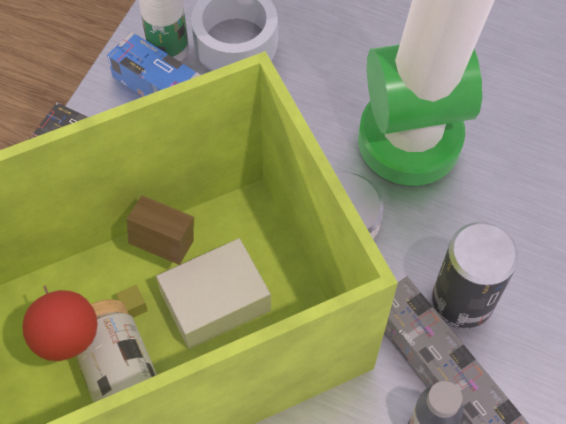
Prompt: How far back from the lens is the bottle at (439, 405)?
Options: 86.4 centimeters | 179.1 centimeters
Response: 86.4 centimeters

Prompt: Depth reading at pixel (297, 235)?
Options: 190.7 centimeters | 103.5 centimeters | 351.1 centimeters
Response: 103.5 centimeters

Prompt: the box at (214, 293) further from lens than pixel (188, 34)
Options: Yes | No
Response: No

